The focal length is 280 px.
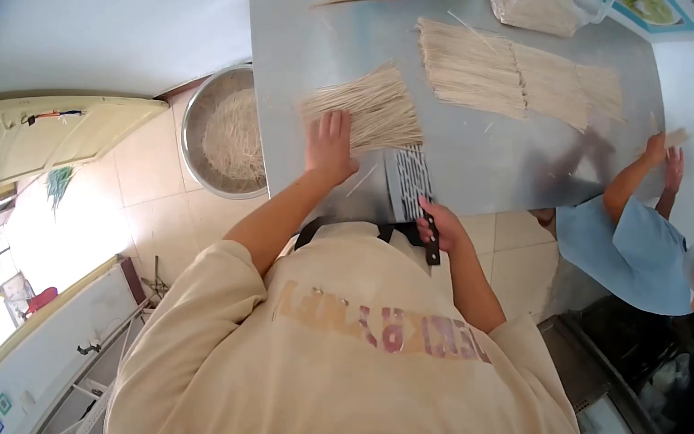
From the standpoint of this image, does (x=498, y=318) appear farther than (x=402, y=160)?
No

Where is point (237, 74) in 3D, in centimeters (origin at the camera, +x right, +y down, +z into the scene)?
(-62.8, -83.0, 138.1)

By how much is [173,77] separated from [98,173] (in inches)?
37.75

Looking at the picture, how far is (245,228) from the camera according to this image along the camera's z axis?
1.288 feet

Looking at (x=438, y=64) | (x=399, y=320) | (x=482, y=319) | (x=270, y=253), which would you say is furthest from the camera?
(x=438, y=64)

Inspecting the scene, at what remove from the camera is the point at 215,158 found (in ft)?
4.298

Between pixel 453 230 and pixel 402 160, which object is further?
pixel 402 160

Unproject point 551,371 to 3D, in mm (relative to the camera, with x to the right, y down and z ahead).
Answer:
(275, 202, 254)

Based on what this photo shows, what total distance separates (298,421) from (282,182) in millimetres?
552

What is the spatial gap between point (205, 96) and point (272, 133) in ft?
3.640

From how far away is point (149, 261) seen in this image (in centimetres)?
151.8

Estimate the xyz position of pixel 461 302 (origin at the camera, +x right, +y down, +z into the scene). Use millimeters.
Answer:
(225, 166, 495)

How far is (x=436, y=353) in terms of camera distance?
0.248 metres

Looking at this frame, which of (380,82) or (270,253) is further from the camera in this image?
(380,82)

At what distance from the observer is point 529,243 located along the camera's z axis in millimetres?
1489

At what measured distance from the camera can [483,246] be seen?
5.078 feet

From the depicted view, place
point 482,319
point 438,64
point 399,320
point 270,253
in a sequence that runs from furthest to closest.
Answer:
point 438,64 > point 482,319 > point 270,253 > point 399,320

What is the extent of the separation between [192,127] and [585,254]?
6.187 feet

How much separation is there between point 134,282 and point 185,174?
0.924m

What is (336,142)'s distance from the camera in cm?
54.3

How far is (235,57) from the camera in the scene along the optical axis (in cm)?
113.7

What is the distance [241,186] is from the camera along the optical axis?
4.678 feet

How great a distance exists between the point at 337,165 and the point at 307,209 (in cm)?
11.5
